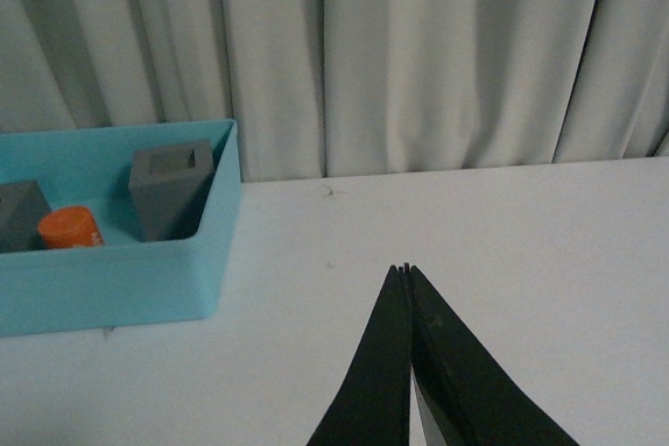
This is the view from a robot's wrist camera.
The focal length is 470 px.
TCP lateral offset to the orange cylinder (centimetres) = left by 27.5
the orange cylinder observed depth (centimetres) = 43.9
